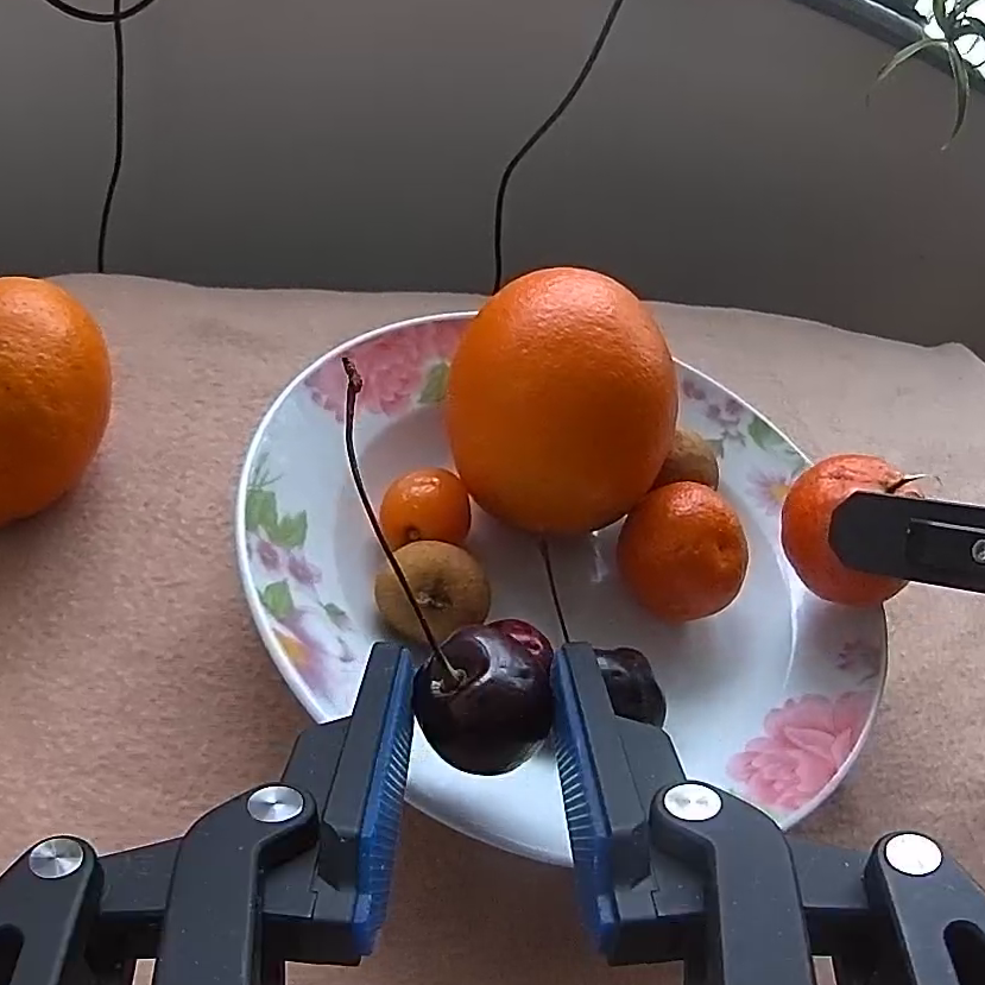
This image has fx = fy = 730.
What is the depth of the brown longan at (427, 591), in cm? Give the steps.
True size ≈ 2.7 cm
Endpoints: (378, 614), (481, 566)
Size in pixels = √((481 − 378)² + (614 − 566)²) = 114 px
Distance = focal length × true size ÷ size in pixels = 730 × 2.7 ÷ 114 = 17.3 cm
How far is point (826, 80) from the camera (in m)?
0.407
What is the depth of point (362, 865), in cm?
7.2
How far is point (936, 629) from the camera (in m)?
0.229
